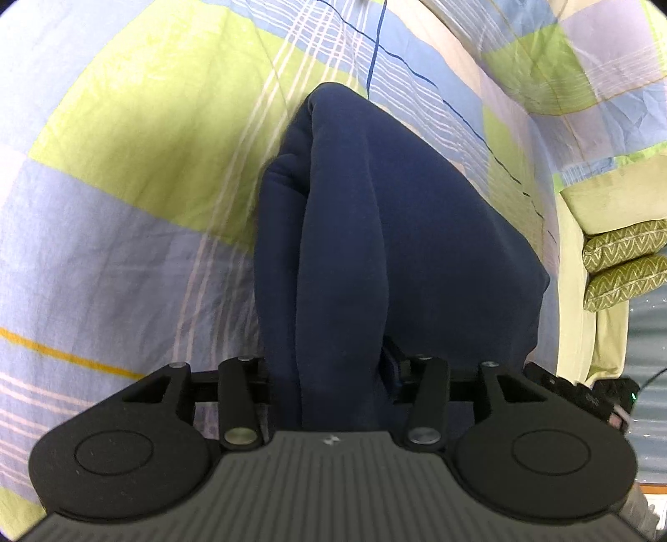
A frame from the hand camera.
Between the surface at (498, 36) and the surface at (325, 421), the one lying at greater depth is the surface at (498, 36).
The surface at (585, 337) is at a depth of 77.2 cm.
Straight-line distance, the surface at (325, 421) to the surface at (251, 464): 4.9 cm.
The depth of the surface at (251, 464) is 5.1 cm.
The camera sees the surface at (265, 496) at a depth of 4.4 cm.
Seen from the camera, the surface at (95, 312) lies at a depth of 8.5 cm.
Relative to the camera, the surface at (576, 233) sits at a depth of 68.6 cm.
